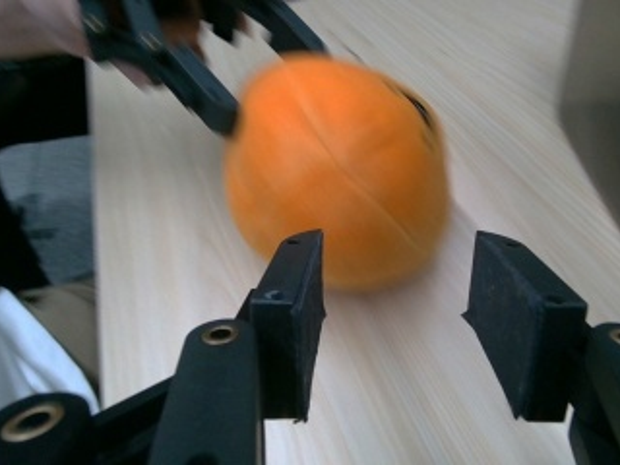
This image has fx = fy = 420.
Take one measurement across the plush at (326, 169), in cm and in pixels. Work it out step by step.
Physical size ≈ 10.4 cm
Edge pixels: (227, 141), (449, 205)
Size in the image = sqrt((449 - 227)^2 + (205 - 141)^2) = 231 px
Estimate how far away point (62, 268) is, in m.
1.15
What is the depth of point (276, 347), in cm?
6.9
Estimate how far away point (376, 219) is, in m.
0.17
